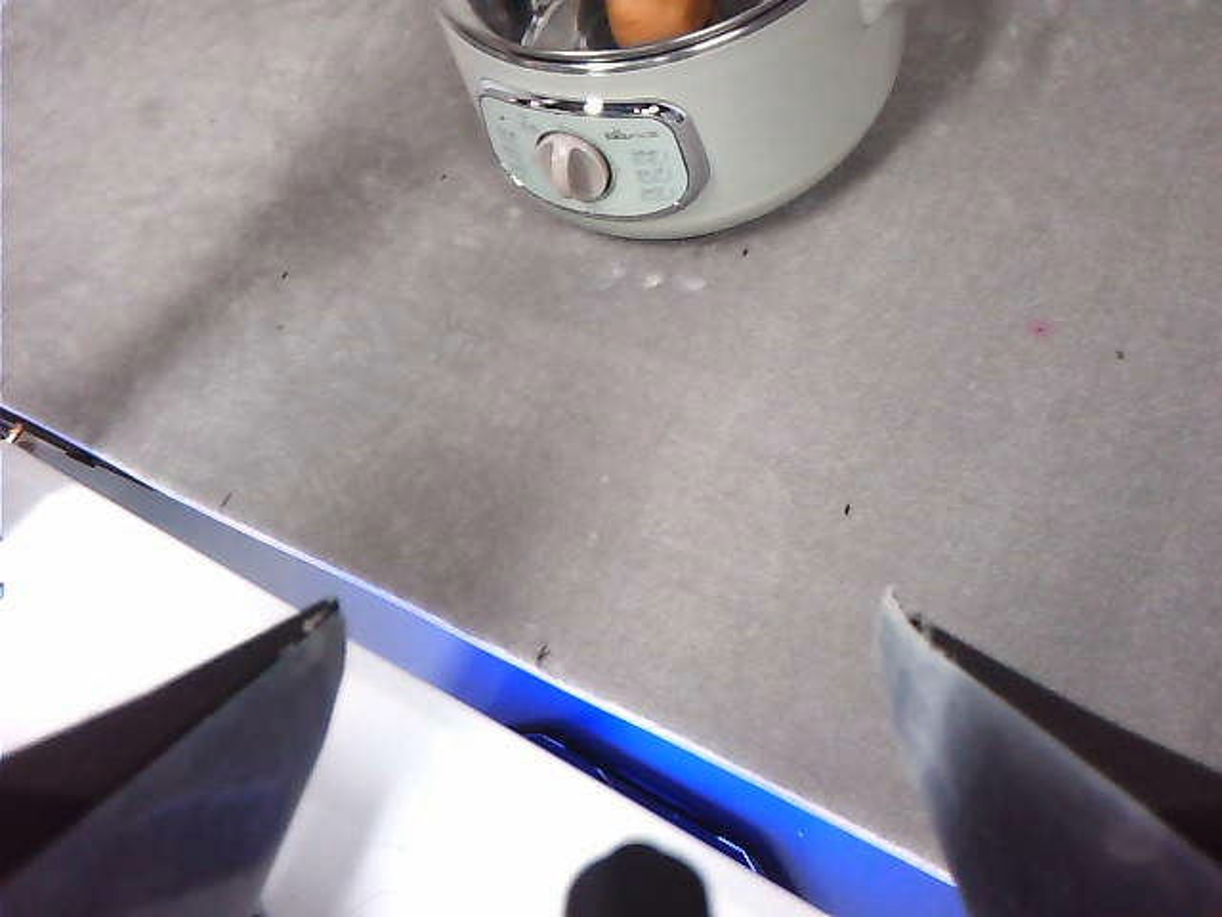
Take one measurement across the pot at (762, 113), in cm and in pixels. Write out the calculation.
Real size ≈ 20.4 cm
Opposite edges: (482, 120), (875, 120)
Size in pixels = 875 - 482 = 393 px
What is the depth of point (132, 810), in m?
0.08
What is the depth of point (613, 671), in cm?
39.9
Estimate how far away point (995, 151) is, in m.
0.47
